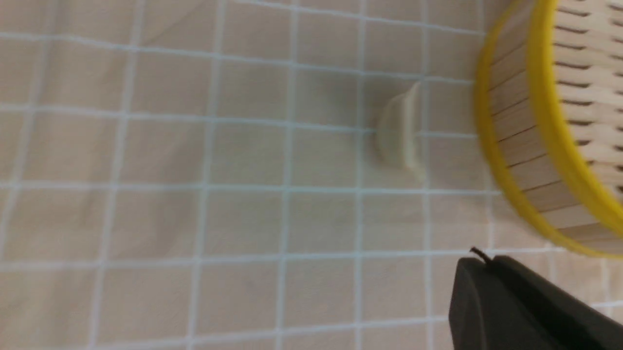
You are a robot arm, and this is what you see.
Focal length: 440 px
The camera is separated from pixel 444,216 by 12 in.
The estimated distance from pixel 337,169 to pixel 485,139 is 4 in.
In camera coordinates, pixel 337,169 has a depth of 11 in.
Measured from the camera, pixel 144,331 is 9 in away.
